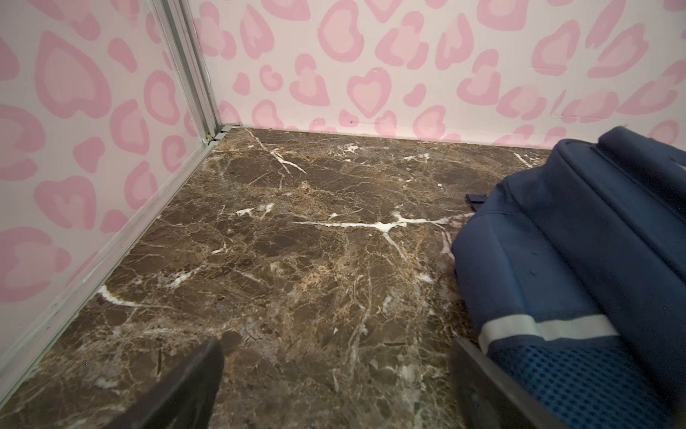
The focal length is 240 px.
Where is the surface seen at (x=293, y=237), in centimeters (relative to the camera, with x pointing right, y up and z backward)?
(-4.4, -2.3, -25.1)

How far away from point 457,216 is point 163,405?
0.289m

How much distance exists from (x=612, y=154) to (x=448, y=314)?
0.151 meters

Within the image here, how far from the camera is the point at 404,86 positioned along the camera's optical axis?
0.396 metres

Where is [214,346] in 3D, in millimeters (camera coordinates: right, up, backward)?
(-44, -45, -88)

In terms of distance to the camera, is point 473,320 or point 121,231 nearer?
point 473,320

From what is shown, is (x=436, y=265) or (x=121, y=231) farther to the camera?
(x=121, y=231)

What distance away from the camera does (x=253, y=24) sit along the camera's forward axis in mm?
360

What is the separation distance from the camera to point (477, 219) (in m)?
0.202

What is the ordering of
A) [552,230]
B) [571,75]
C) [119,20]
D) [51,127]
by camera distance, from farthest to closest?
[571,75], [119,20], [51,127], [552,230]

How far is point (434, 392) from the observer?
6.43 inches

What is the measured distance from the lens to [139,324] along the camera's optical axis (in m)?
0.188

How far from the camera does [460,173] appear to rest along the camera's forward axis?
0.337 m

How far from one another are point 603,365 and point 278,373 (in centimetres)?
18.5

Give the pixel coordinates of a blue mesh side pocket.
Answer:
[594, 390]

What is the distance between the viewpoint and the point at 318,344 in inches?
7.17

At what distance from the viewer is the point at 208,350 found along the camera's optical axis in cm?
8.4

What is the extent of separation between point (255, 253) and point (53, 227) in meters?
0.201
